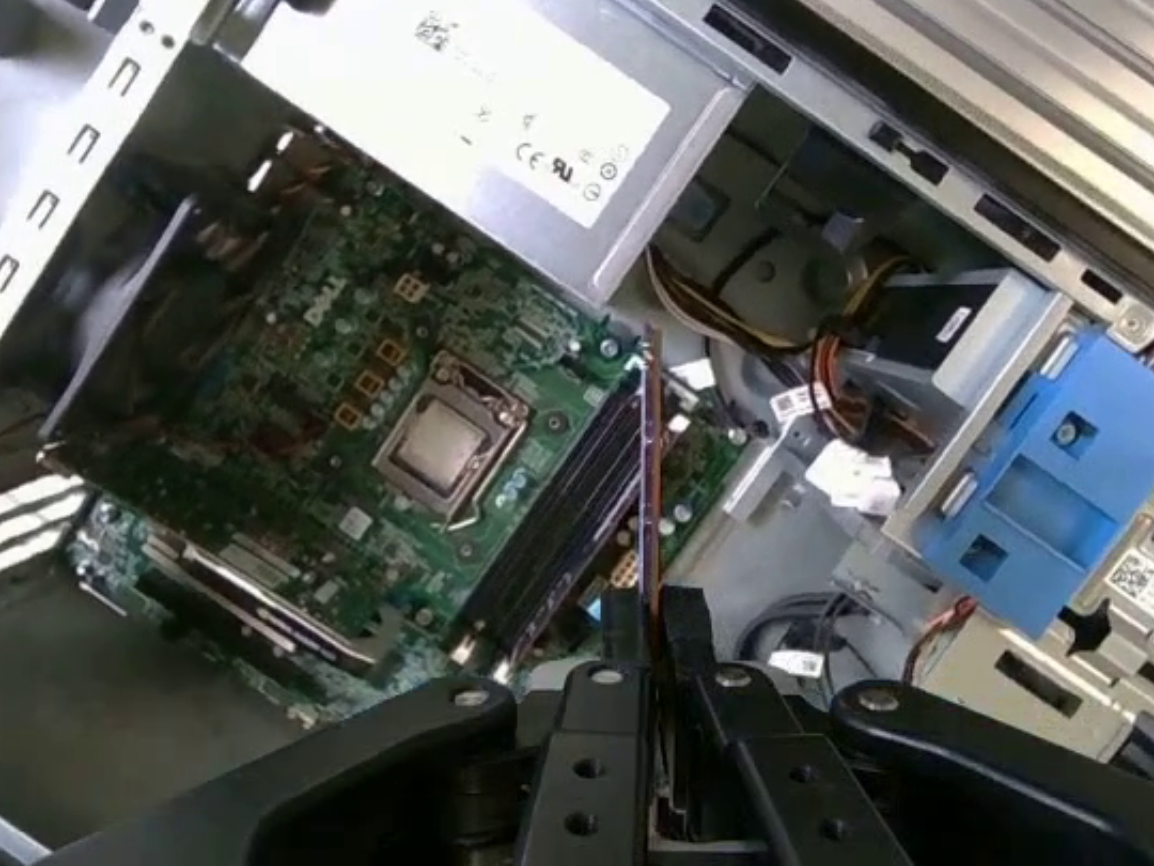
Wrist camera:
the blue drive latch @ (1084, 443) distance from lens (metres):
0.239
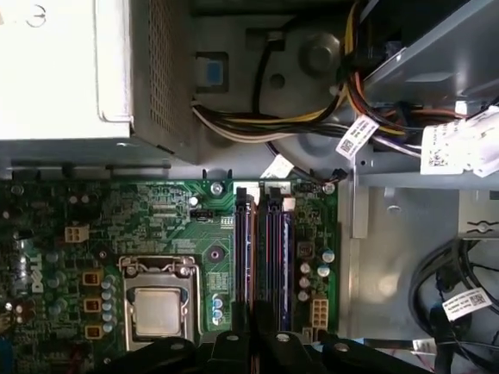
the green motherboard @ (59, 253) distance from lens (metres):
0.226
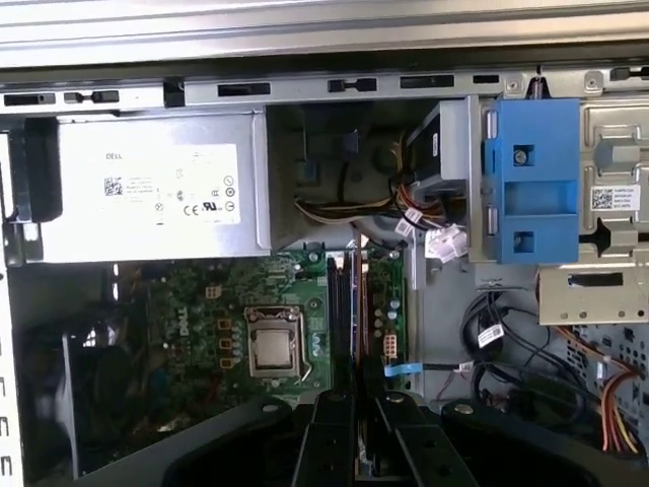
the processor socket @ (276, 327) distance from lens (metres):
0.362
